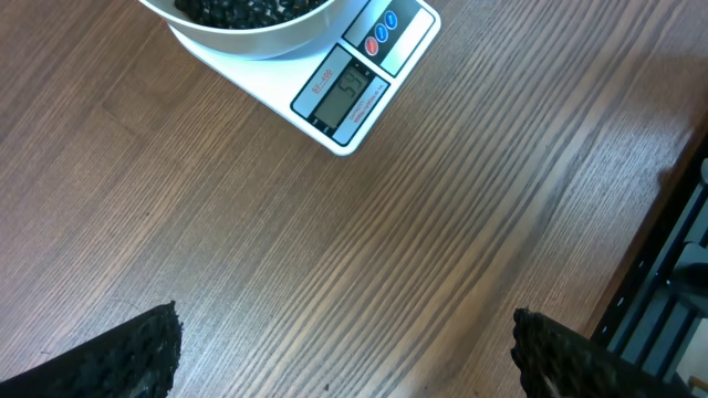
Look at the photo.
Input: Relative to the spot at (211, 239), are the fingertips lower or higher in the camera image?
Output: In the camera image, the fingertips appear lower than the spot at (211, 239).
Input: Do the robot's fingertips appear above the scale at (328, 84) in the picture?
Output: No.
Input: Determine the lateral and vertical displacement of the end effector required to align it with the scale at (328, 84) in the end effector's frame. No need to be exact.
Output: Aligning the claw with the scale at (328, 84) in the gripper frame takes 2 centimetres to the left and 3 centimetres up.
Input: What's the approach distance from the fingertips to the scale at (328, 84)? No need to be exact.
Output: 23 centimetres.
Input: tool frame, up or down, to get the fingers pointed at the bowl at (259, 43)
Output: In the gripper's frame, the vertical direction toward the bowl at (259, 43) is up.
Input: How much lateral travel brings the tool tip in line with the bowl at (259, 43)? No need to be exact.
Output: Roughly 6 centimetres to the left for the bowl at (259, 43).
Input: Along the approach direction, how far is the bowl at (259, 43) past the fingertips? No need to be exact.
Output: The bowl at (259, 43): 17 centimetres.
